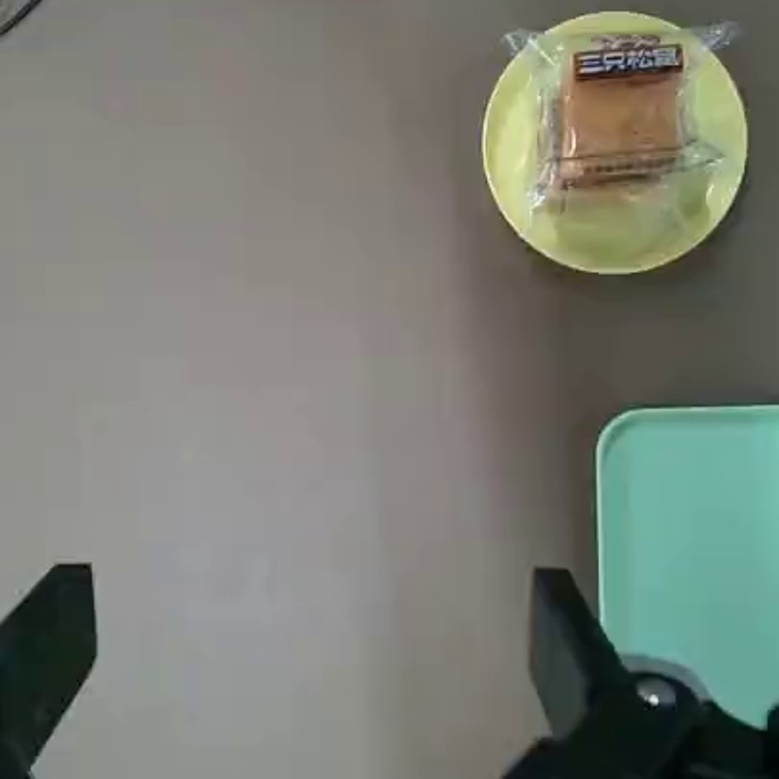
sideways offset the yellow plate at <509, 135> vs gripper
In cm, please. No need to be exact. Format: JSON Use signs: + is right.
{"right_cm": 11}
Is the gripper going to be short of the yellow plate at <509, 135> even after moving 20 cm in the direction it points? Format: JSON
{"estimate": true}
